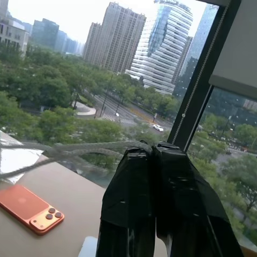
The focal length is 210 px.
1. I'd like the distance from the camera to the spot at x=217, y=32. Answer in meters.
0.715
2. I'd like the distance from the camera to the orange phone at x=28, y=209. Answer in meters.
0.444
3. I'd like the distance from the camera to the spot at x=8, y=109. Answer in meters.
0.992
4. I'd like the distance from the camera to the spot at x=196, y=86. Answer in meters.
0.789
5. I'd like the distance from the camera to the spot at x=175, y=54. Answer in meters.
0.813
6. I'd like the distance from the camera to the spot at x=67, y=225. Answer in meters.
0.450
